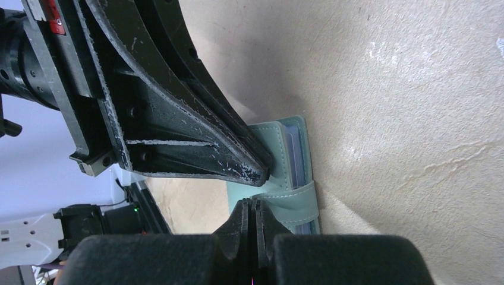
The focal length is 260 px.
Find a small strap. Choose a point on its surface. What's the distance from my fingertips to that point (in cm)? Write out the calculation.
Where the fingertips would meet: pixel (252, 209), depth ≈ 14.6 cm
Small strap: pixel (293, 204), depth ≈ 15.0 cm
Ahead = object depth - fingertip depth = 15.0 - 14.6 = 0.4 cm
Right of the fingertips ≈ 2.4 cm
Down from the fingertips ≈ -0.2 cm
Total distance = √(ahead² + right² + down²) = √(0.4² + 2.4² + (-0.2)²) = 2.4 cm
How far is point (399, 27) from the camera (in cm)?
11.3
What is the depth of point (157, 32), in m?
0.132
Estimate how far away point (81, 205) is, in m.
0.464
